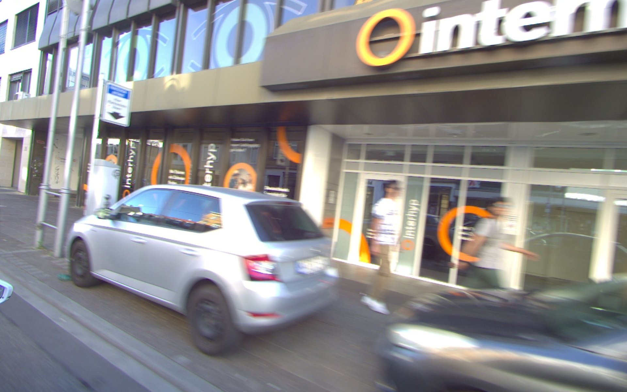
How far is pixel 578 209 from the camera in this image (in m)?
9.60

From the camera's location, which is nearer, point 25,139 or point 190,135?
point 190,135

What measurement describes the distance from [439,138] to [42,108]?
12.7m

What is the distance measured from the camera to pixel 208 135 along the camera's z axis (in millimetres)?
9369

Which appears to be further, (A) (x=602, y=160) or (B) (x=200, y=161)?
(B) (x=200, y=161)

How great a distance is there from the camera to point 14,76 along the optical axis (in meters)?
17.1

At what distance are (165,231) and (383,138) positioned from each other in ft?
18.5

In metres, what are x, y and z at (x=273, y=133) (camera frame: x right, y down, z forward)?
(-1.03, -1.71, 8.03)

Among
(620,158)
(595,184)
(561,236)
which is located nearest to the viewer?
(595,184)

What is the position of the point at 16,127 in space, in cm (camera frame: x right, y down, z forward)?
(-1523, -378, 1644)

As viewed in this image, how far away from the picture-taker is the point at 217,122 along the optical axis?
800 cm

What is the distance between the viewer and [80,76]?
17.5ft

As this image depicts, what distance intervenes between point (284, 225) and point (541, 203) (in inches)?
387

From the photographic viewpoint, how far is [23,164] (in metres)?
15.7

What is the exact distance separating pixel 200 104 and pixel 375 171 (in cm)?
416

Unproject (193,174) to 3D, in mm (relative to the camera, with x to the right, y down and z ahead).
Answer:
(-3416, -831, 9101)

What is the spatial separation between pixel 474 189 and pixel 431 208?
14.3 ft

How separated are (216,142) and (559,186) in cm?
845

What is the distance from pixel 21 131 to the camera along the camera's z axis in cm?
1600

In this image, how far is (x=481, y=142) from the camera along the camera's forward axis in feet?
21.7

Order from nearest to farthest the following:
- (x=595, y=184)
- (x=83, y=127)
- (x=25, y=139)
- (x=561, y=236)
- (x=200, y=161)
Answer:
(x=595, y=184)
(x=200, y=161)
(x=561, y=236)
(x=83, y=127)
(x=25, y=139)

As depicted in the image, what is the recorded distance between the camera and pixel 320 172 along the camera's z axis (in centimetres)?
734

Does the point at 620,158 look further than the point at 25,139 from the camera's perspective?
No
